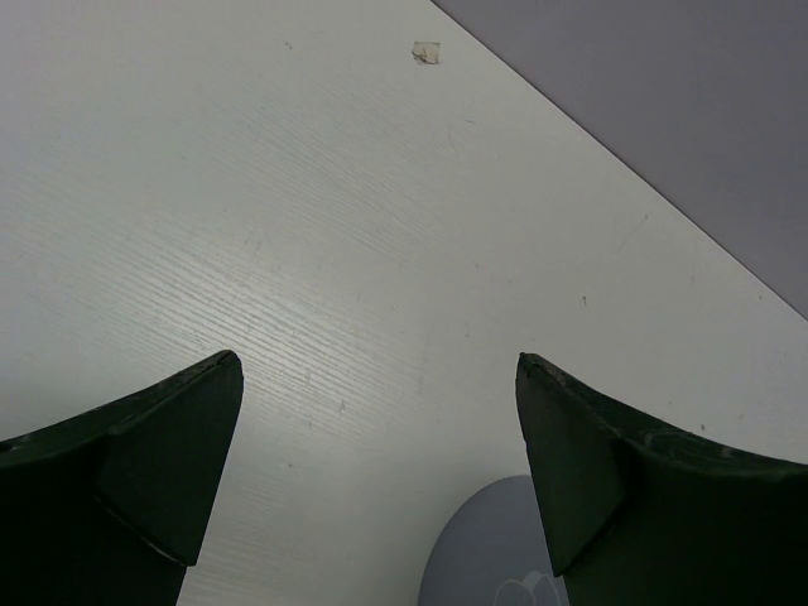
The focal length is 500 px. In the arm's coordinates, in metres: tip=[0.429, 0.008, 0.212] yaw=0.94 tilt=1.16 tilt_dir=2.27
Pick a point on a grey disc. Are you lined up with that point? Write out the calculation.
Grey disc: at (489, 561)
Going straight down, the gripper lands at: (242, 391)
Offset right in the picture: about 0.145 m
Offset up in the picture: about -0.104 m
Picture right, in the arm's axes = (cos(yaw), sin(yaw)) = (cos(0.94), sin(0.94)) = (0.590, 0.808)
Picture up, in the arm's axes = (-sin(yaw), cos(yaw)) = (-0.808, 0.590)
Move = offset right * picture right + offset up * picture up = 0.145 * (0.590, 0.808) + (-0.104) * (-0.808, 0.590) = (0.170, 0.056) m
New position = tip + move = (0.429, 0.008) + (0.170, 0.056) = (0.599, 0.064) m
Distance to move = sqrt(0.170^2 + 0.056^2) = 0.179 m
Lined up (within 0.02 m)? 0.179 >= 0.02, so no
